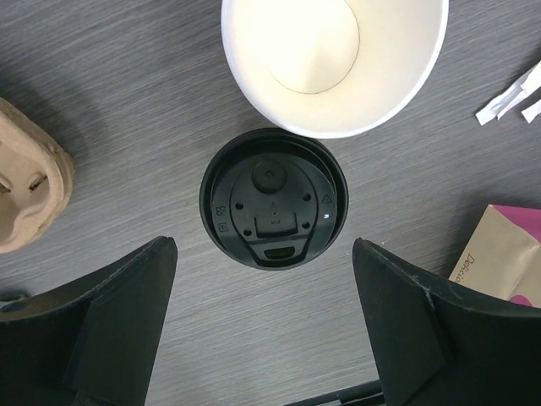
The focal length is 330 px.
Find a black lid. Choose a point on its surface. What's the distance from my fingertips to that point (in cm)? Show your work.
Where the fingertips would meet: at (263, 245), depth ≈ 14.9 cm
Black lid: at (273, 194), depth ≈ 18.4 cm
Ahead = object depth - fingertip depth = 18.4 - 14.9 = 3.5 cm
Right of the fingertips ≈ 0.5 cm
Down from the fingertips ≈ -2.4 cm
Distance = sqrt(ahead^2 + right^2 + down^2) = sqrt(3.5^2 + 0.5^2 + (-2.4)^2) = 4.3 cm
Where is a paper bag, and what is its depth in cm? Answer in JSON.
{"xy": [499, 266], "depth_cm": 25.5}
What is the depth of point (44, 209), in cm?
23.0
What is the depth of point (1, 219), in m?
0.26
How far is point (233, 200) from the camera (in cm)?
18.5
